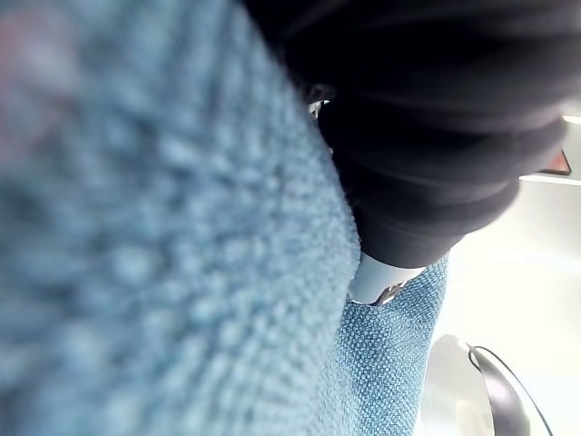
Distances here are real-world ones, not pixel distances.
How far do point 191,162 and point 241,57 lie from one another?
21mm

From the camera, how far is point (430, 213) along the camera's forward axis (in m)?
0.071

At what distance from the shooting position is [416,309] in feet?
0.400

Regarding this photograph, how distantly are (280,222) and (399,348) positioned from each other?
0.087 metres

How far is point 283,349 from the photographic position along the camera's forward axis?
6.6 cm

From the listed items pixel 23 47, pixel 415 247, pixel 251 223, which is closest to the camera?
pixel 23 47

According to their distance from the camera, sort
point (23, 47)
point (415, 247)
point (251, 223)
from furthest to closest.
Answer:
point (415, 247), point (251, 223), point (23, 47)

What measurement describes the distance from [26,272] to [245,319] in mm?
36

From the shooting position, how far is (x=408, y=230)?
7.7 centimetres

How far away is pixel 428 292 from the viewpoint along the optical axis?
0.123 m

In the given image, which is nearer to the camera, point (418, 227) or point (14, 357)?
point (14, 357)

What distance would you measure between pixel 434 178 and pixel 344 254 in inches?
1.22

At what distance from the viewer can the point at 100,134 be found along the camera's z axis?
4.1 centimetres

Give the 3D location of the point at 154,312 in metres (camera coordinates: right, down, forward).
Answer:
(-0.027, 0.016, 0.051)

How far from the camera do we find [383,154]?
6.1cm

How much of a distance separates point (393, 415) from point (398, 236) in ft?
0.259

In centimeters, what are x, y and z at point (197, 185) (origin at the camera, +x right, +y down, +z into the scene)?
(-1.8, -0.7, 4.9)

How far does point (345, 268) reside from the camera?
0.080m

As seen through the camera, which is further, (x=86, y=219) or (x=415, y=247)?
(x=415, y=247)

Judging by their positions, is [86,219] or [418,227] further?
[418,227]

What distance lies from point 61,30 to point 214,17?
2.2 cm

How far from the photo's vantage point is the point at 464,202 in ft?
0.231

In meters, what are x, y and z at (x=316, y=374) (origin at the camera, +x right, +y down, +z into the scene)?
(0.006, 0.045, 0.083)
